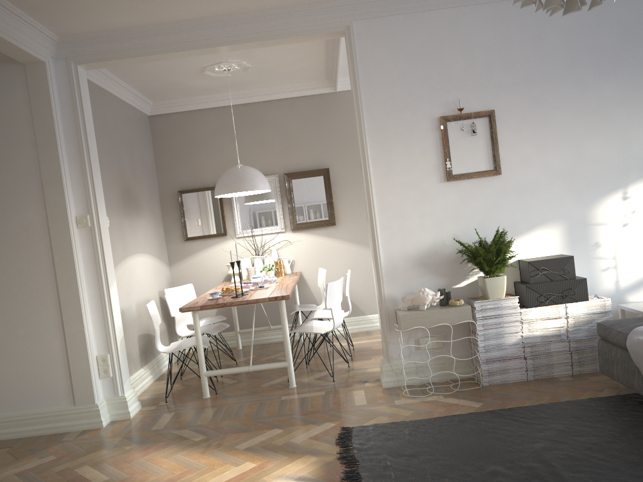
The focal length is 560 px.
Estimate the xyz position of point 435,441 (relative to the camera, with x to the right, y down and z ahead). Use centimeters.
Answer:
(62, 104, 303)

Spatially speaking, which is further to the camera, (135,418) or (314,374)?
(314,374)

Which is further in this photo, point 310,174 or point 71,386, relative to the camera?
point 310,174

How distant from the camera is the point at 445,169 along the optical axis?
4040 millimetres

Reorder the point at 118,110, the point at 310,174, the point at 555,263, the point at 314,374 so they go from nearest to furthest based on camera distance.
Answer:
the point at 555,263
the point at 314,374
the point at 118,110
the point at 310,174

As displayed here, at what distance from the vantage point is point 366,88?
4014mm

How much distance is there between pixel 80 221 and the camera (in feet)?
13.2

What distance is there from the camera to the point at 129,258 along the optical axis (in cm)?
503

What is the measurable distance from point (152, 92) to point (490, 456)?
467cm

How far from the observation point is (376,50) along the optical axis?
400 cm

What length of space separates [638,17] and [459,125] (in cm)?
148

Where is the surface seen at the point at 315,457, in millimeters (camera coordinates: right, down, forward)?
(-32, 1128, 3017)

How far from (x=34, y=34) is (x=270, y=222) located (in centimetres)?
305

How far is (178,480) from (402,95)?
2.90 metres

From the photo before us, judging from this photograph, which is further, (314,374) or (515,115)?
(314,374)

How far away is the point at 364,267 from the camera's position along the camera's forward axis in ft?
20.4

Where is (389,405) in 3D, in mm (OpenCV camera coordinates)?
(453, 1034, 3705)

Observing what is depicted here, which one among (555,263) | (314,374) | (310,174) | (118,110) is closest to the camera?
(555,263)

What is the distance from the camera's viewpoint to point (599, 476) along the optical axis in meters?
2.45

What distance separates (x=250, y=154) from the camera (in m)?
6.16

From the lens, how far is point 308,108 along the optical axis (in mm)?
6131

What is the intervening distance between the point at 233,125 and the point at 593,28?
364cm

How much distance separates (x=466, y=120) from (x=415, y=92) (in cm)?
42
